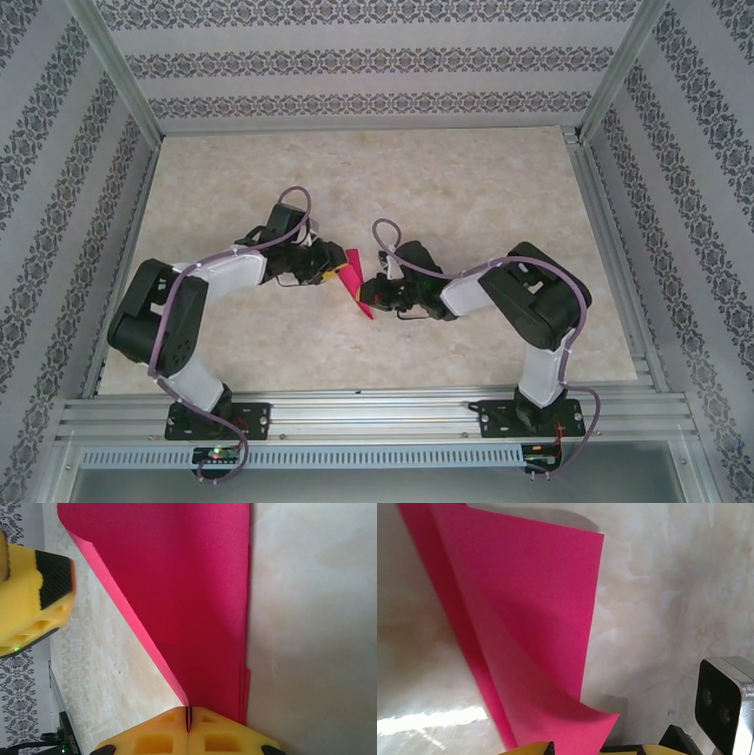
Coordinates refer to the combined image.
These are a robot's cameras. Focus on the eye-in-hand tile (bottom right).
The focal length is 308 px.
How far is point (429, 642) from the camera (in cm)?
9.8
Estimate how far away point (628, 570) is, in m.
0.157
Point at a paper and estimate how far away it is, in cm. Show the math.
Location: (529, 612)
Edges: (459, 645), (596, 583)
Apparent span = √((596 − 459)² + (645 − 583)²) = 150 px
Physical span ≈ 5.9 cm
Distance = focal length × physical span / apparent span = 308 × 5.9 / 150 = 12.1 cm
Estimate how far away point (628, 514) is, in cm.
14.4
